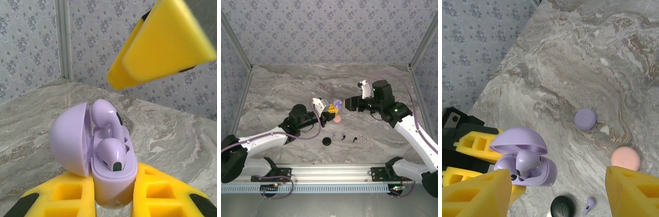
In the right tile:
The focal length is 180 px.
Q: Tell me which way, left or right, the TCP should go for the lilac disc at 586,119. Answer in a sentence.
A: With respect to the fingers, the lilac disc at 586,119 is located on the right.
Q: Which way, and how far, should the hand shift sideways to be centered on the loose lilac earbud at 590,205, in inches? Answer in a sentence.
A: The arm's lateral step to align the jaws with the loose lilac earbud at 590,205 is 2 inches right.
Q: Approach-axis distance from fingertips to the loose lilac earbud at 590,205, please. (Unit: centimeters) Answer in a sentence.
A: The fingertips would draw even with the loose lilac earbud at 590,205 after a forward move of 14 centimeters.
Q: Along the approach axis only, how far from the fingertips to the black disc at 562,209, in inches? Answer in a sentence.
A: Looking down the gripper's axis, the fingertips are behind the black disc at 562,209 by 6 inches.
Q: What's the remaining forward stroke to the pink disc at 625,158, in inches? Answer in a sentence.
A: Along the tool axis, the pink disc at 625,158 sits beyond the tool tip by 7 inches.
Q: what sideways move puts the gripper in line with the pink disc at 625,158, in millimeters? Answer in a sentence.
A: Lining my fingers up with the pink disc at 625,158 takes a sideways move of 119 millimeters right.
